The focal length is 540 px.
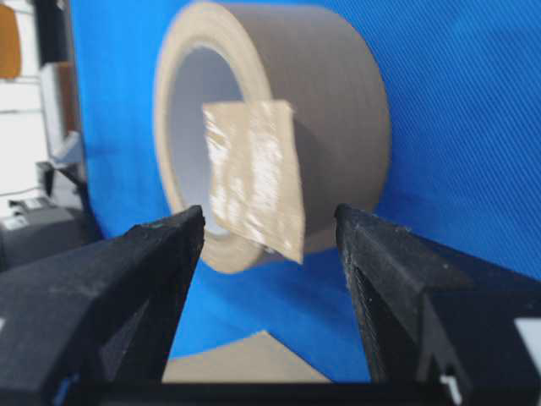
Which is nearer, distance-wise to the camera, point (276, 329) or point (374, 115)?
point (374, 115)

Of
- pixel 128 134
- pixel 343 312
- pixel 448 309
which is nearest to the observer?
pixel 448 309

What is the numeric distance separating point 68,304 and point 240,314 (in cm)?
23.0

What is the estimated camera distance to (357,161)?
16.2cm

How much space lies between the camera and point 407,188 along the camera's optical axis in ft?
0.559

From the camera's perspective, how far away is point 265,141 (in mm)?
152

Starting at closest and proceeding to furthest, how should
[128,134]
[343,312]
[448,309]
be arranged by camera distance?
[448,309] → [343,312] → [128,134]

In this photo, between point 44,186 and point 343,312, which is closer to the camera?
point 343,312

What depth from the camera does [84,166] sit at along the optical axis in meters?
0.545

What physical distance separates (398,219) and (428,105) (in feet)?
0.126

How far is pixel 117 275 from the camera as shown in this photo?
0.083 metres

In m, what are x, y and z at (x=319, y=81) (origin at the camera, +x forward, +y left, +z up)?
(0.154, -0.017, 0.034)

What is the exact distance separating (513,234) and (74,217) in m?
0.476

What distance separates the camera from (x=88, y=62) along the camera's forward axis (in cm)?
47.9

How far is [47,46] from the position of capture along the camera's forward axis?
62.3cm

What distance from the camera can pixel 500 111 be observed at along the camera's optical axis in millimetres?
139

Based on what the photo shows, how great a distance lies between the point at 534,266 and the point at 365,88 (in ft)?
0.229

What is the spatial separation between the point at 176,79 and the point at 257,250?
0.080 metres

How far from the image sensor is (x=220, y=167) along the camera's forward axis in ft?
0.598

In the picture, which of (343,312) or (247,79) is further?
(343,312)

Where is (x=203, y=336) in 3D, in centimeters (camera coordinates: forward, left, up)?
(34.8, 3.7, -8.9)

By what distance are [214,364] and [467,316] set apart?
0.188m

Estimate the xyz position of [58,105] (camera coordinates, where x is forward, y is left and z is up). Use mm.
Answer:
(539, 203, 95)
